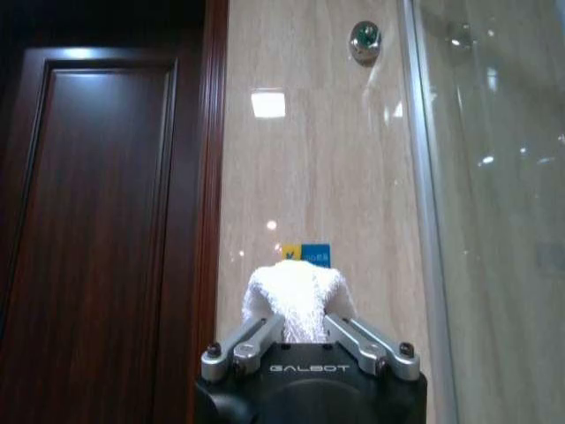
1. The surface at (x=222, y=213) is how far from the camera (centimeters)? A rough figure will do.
Seen from the camera, the surface at (x=222, y=213) lies at a depth of 73 centimeters.
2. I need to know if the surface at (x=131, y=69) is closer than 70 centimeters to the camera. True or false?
false
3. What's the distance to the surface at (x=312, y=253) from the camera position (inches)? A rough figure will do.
The range from the camera to the surface at (x=312, y=253) is 28 inches.
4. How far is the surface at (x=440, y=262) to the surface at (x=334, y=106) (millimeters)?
The surface at (x=440, y=262) and the surface at (x=334, y=106) sit about 402 millimeters from each other.
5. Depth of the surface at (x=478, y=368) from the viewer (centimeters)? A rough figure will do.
The z-distance from the camera to the surface at (x=478, y=368) is 59 centimeters.
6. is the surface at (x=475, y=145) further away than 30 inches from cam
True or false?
false
